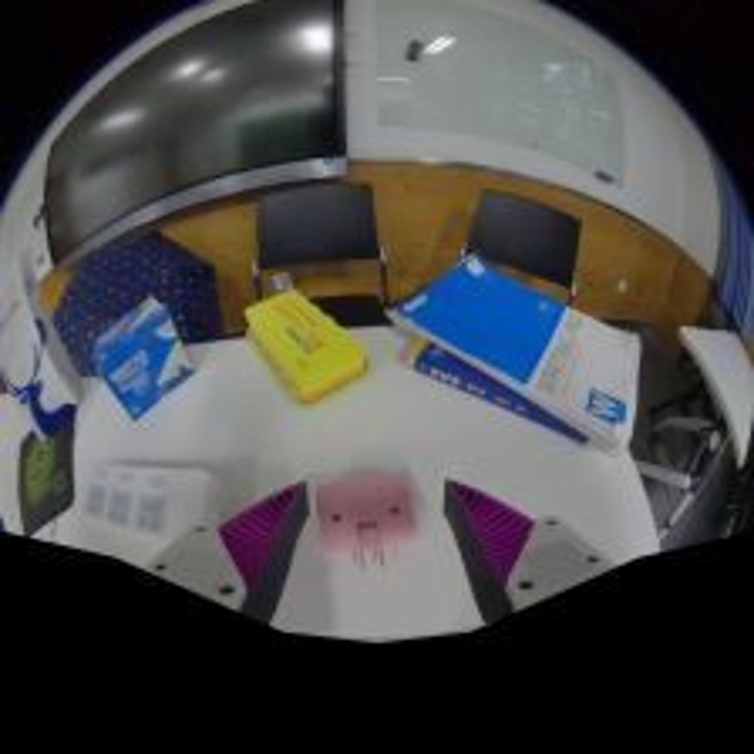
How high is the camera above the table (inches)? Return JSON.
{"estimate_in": 9}
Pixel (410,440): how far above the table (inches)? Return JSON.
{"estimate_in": 0}
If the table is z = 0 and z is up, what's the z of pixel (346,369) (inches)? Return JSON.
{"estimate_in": 1}
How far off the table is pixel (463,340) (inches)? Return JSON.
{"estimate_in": 1}
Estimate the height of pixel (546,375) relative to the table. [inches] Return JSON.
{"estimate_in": 1}
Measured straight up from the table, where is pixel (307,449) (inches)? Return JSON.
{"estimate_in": 0}
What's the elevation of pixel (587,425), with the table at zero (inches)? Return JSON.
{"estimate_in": 1}
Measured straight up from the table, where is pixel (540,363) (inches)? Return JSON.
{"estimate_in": 1}
